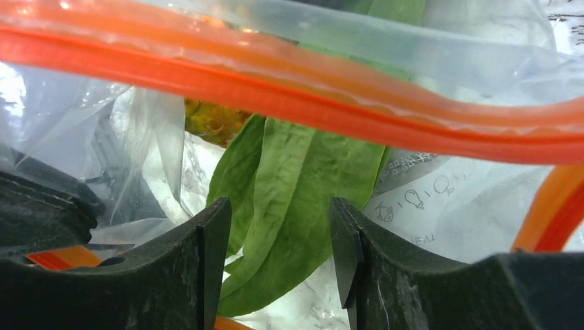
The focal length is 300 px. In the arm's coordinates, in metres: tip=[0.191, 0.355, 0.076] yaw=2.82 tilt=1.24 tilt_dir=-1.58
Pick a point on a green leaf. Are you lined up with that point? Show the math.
Green leaf: at (232, 183)
Going straight down, the gripper lands at: (289, 204)
Gap right in the image ≈ -0.039 m
Gap up in the image ≈ 0.016 m
Image right, in the arm's axes = (cos(yaw), sin(yaw)) = (cos(2.82), sin(2.82)) = (-0.949, 0.316)
Image up, in the arm's axes = (-sin(yaw), cos(yaw)) = (-0.316, -0.949)
Move = gap right × image right + gap up × image up = -0.039 × (-0.949, 0.316) + 0.016 × (-0.316, -0.949) = (0.032, -0.028) m
Target = tip + move = (0.191, 0.355) + (0.032, -0.028) = (0.223, 0.327) m
Distance to move = √(0.032² + (-0.028)²) = 0.043 m
Lined up (within 0.02 m)? 0.043 ≥ 0.02, so no
